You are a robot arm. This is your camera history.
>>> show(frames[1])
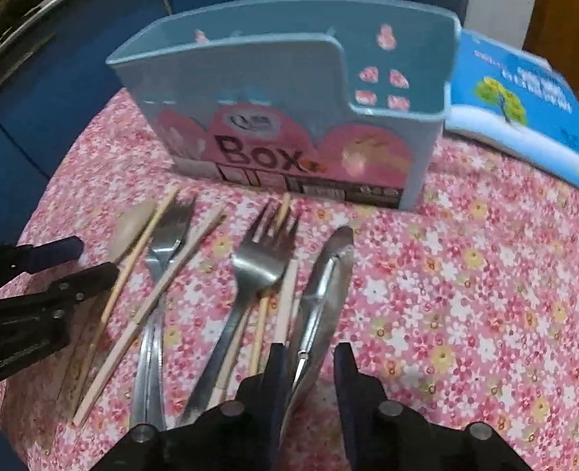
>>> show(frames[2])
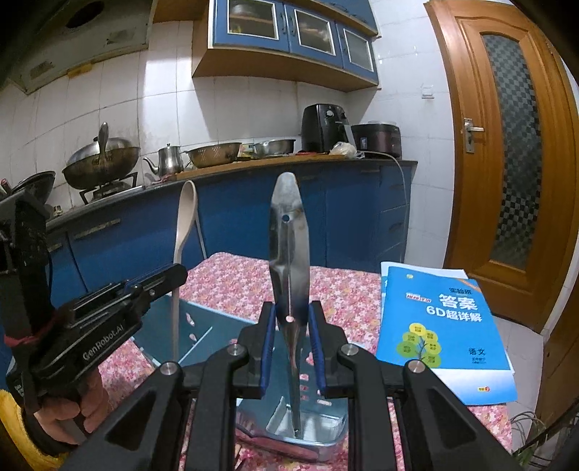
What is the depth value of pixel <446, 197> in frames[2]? 1053 millimeters
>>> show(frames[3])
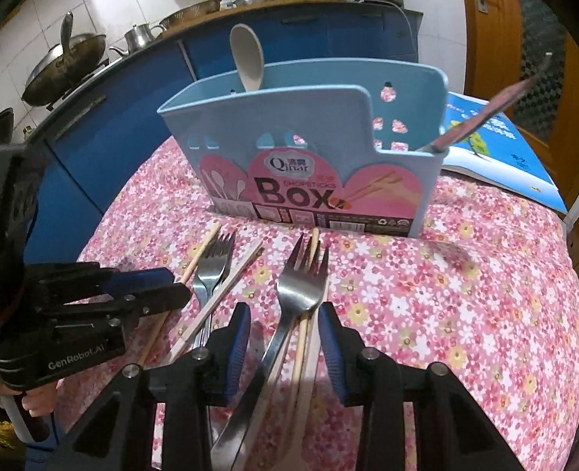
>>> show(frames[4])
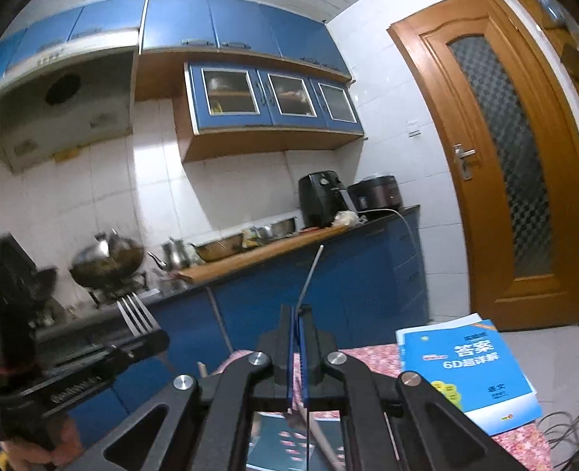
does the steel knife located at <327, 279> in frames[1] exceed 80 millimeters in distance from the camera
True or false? true
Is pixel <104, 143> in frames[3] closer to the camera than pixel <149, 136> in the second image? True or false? true
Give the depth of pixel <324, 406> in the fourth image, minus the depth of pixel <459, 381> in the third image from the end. -92 millimeters
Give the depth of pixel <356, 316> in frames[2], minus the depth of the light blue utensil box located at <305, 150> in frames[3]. 177 millimeters
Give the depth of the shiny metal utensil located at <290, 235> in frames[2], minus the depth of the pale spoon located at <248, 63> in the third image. -26 millimeters
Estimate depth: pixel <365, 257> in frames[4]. 984 millimeters
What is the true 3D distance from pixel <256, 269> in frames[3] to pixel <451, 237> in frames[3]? 160 millimeters
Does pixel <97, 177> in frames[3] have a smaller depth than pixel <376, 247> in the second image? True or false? true
